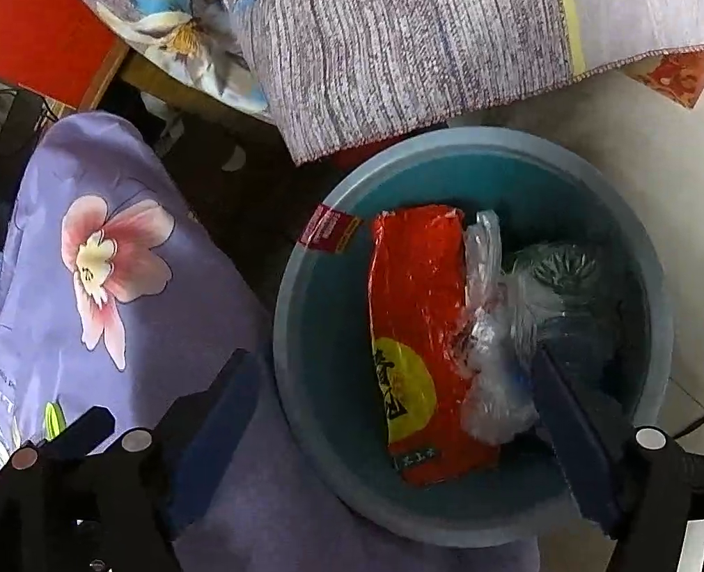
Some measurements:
Depth of the bin at pixel (324, 352) from the viewer?
About 299 millimeters
Along the viewing direction, how far away is the lilac cloth at pixel (108, 283)?
About 286 millimeters
Is the distance from the camera to the spot at pixel (473, 336) smaller than the distance from the camera to the spot at pixel (317, 176)? True or false?
True
